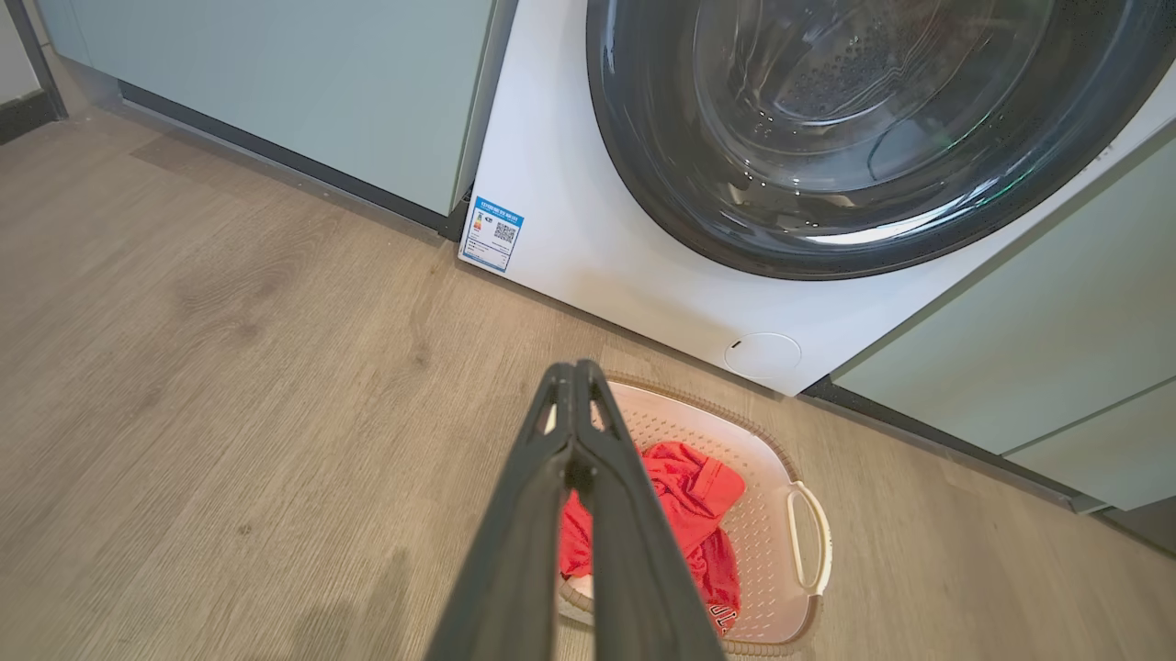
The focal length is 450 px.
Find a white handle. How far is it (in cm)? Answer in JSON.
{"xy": [814, 586], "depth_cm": 42.9}
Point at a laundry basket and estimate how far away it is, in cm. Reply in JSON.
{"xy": [663, 414], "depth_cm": 52.5}
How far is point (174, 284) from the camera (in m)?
0.53
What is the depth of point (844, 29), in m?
0.40
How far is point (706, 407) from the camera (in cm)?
50.9
